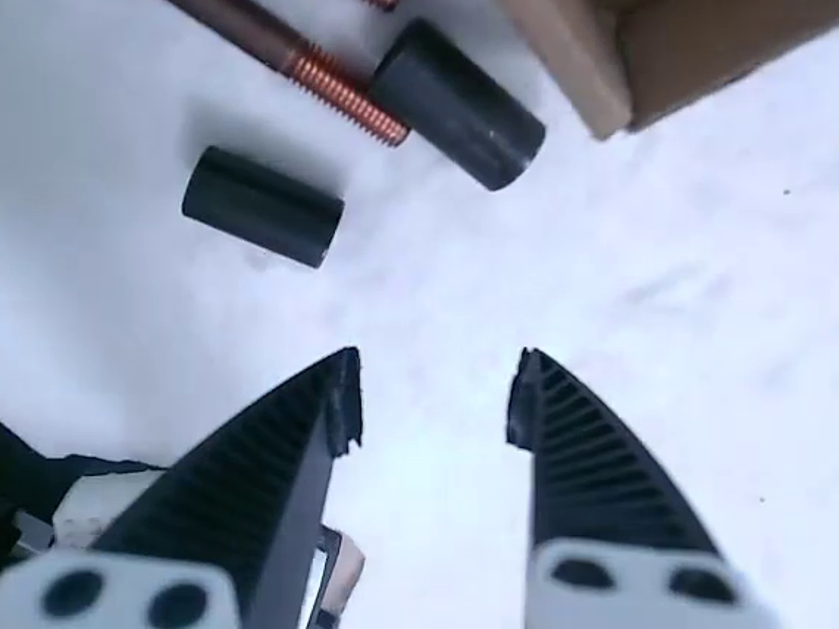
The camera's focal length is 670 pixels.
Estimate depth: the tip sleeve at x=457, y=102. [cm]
Approximately 12.7 centimeters.

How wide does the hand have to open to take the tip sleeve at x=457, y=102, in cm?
Approximately 1.7 centimeters.

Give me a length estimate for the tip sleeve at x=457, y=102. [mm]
Approximately 35 millimeters.

